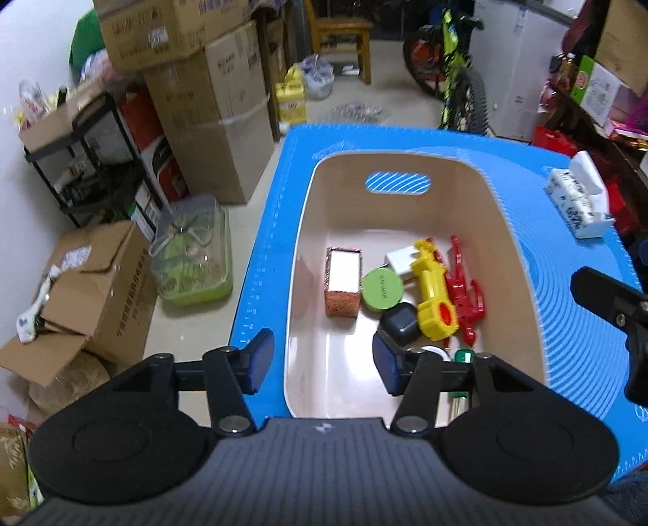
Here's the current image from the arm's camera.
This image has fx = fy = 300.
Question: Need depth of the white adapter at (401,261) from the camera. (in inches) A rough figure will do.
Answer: 14 inches

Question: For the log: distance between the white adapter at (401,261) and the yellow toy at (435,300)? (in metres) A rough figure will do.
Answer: 0.07 metres

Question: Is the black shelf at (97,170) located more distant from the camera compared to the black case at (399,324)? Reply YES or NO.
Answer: YES

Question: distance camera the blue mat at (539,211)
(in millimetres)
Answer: 429 millimetres

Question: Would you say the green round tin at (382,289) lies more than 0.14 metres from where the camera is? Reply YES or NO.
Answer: YES

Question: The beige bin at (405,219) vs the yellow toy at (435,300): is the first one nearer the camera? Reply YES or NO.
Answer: NO

